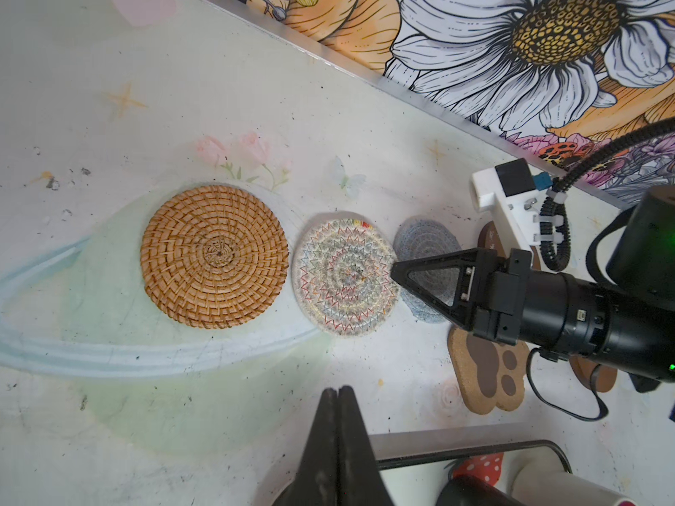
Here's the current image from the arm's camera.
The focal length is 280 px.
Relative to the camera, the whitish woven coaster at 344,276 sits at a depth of 26 centimeters.
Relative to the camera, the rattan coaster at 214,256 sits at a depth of 22 centimeters.
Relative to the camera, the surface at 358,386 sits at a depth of 26 centimeters.
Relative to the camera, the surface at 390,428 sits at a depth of 26 centimeters.
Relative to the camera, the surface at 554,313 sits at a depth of 21 centimeters.
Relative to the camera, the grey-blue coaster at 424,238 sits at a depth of 32 centimeters.
